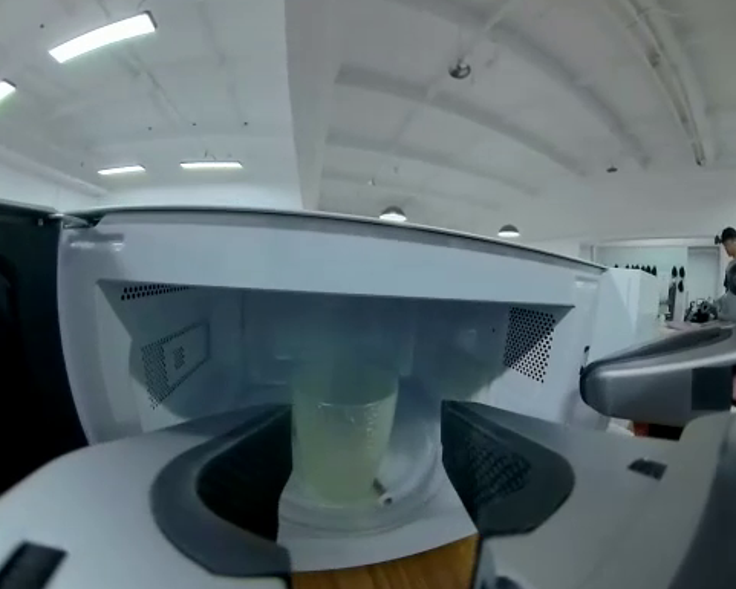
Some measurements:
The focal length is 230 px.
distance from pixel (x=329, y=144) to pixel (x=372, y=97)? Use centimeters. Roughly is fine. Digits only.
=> 168
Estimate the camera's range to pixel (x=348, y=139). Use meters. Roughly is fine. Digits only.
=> 4.39
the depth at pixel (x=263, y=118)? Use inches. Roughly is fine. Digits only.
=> 142
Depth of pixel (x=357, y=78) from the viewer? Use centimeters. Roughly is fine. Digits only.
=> 276
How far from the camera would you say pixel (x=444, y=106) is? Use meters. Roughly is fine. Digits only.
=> 3.18
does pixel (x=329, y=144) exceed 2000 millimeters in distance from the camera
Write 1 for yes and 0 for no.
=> 1
